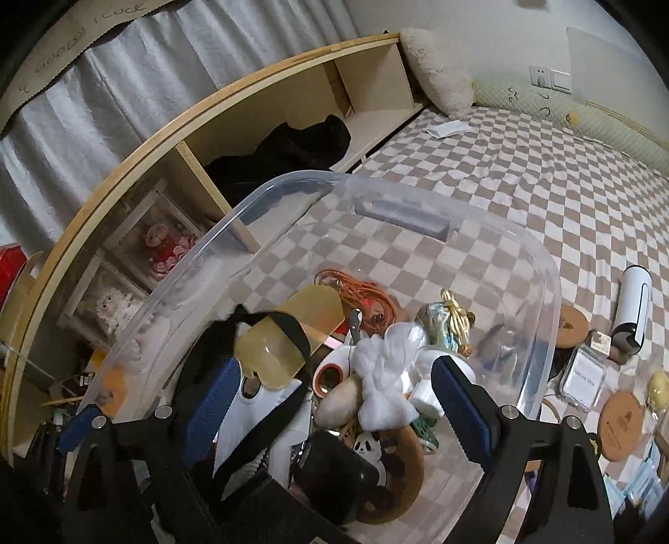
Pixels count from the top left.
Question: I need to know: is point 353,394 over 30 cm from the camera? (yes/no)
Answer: No.

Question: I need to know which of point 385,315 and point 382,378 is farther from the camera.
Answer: point 385,315

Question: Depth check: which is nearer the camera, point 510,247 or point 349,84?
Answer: point 510,247

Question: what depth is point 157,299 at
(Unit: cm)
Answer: 18

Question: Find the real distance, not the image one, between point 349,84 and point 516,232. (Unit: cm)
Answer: 89

